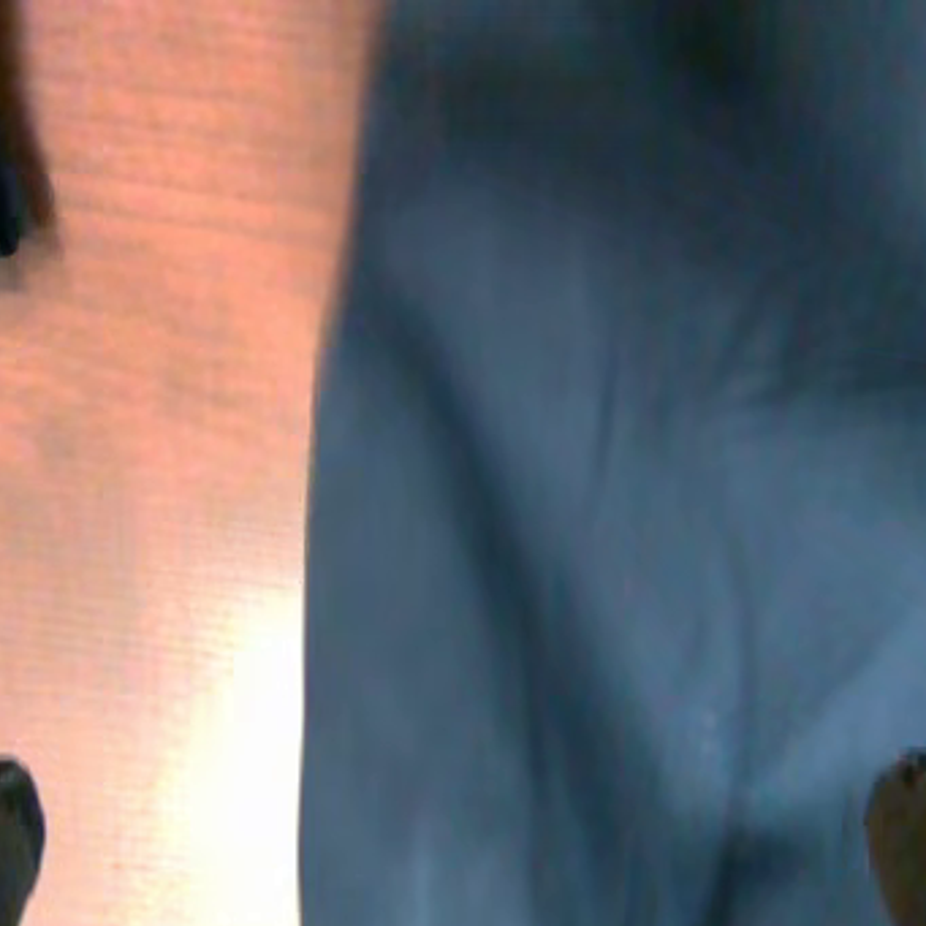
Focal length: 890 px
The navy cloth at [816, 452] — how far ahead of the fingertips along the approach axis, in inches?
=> Around 5.2 inches
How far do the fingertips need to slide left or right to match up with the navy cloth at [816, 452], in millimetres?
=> 90 millimetres to the right
